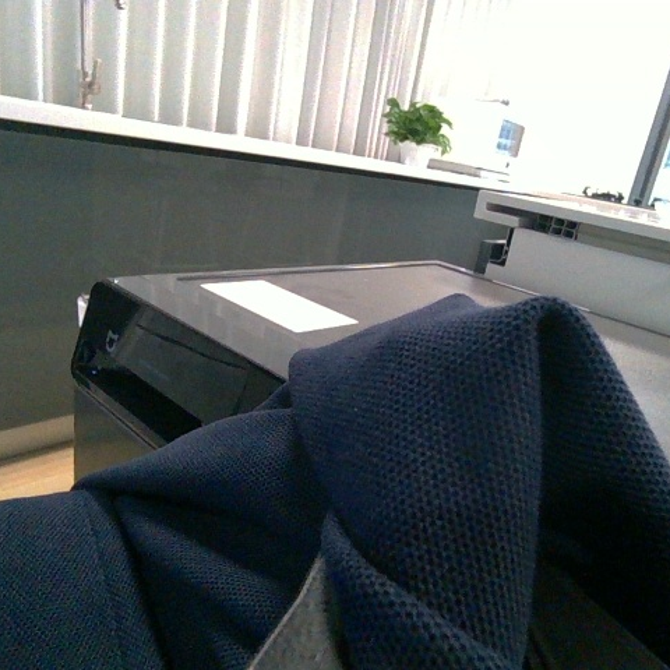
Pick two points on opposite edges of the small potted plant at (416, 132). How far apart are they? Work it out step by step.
Real span ≈ 25.5 cm
Edges: (411, 165), (421, 103)
Apparent span = √((421 − 411)² + (165 − 103)²) = 63 px
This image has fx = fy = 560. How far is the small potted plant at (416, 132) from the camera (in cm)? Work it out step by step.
Distance = focal length × real span ÷ apparent span = 560 × 25.5 ÷ 63 = 226.7 cm
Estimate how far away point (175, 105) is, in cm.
179.5
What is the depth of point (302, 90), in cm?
221.5
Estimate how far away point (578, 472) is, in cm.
7.0
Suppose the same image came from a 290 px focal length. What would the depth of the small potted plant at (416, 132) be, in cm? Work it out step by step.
Distance = focal length × real span ÷ apparent span = 290 × 25.5 ÷ 63 = 117.4 cm
